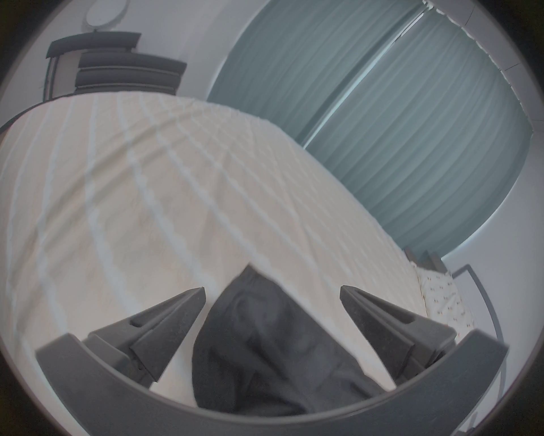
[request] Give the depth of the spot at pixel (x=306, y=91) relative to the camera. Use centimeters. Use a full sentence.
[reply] The spot at pixel (x=306, y=91) is at a depth of 107.0 cm.
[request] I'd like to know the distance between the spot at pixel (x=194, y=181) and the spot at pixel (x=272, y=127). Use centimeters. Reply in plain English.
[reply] Straight-line distance, the spot at pixel (x=194, y=181) to the spot at pixel (x=272, y=127): 94.5 cm.
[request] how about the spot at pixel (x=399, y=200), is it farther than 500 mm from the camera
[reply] yes
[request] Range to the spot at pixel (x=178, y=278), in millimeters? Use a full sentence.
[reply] The camera sees the spot at pixel (x=178, y=278) at a depth of 128 mm.
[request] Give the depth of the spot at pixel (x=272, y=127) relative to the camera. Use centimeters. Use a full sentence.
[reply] Measured from the camera, the spot at pixel (x=272, y=127) is 95.0 cm away.
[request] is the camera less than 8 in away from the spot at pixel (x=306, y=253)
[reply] no
